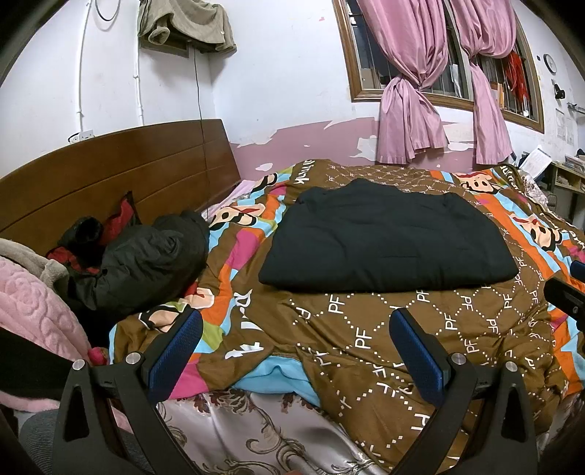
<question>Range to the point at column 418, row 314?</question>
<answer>About 33.0 cm</answer>
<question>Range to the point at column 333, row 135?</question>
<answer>About 128.6 cm</answer>
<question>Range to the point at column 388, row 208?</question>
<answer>About 40.6 cm</answer>
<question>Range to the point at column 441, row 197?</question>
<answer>About 48.9 cm</answer>
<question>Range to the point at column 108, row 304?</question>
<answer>About 28.3 cm</answer>
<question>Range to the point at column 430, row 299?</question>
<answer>About 34.7 cm</answer>
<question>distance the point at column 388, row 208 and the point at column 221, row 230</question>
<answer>About 52.3 cm</answer>
